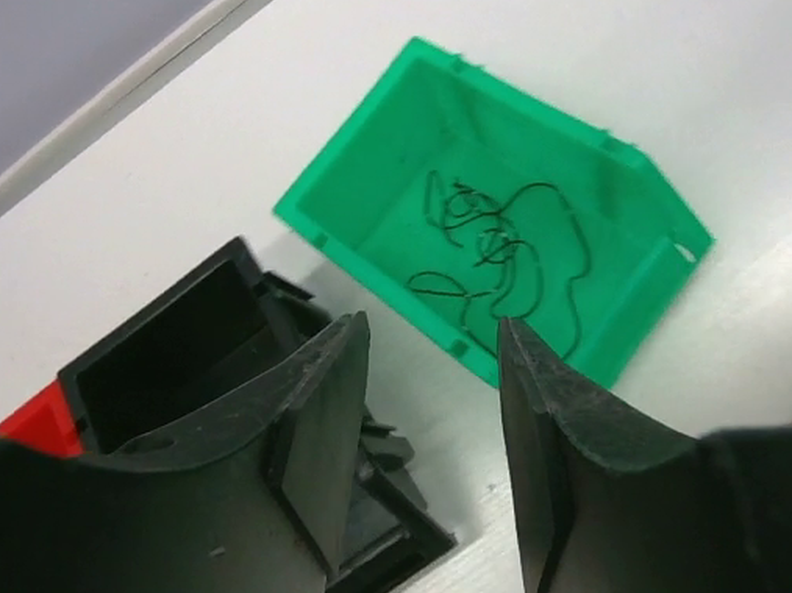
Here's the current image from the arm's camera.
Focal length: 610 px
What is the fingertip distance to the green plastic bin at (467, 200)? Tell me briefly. The gap is 22.1cm.
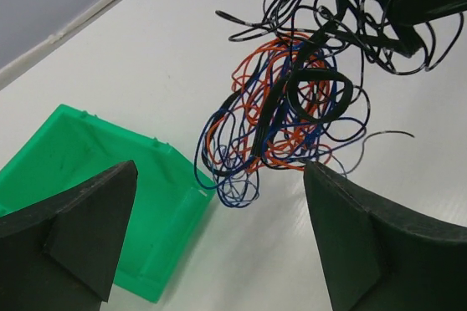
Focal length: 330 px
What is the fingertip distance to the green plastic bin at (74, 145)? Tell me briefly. The gap is 27.2cm.
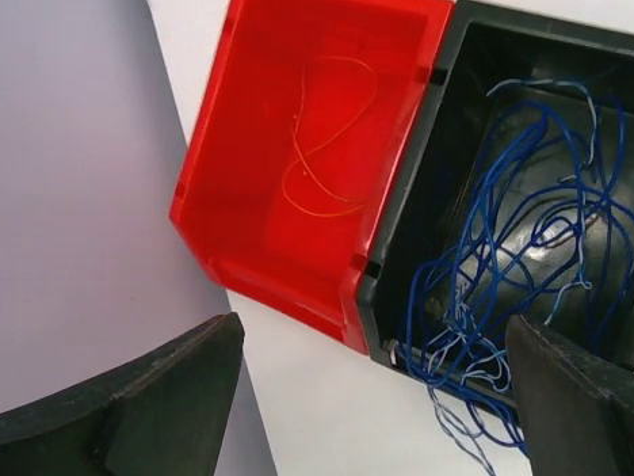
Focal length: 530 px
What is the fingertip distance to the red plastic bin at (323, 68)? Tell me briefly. The gap is 24.1cm.
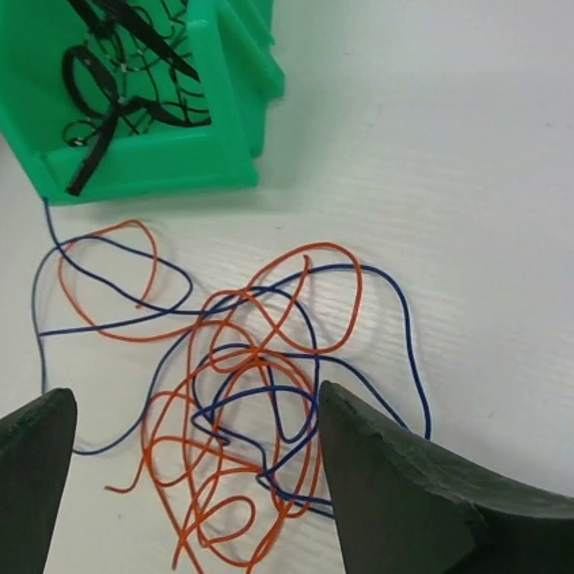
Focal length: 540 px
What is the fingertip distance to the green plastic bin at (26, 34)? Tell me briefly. The gap is 20.6cm.
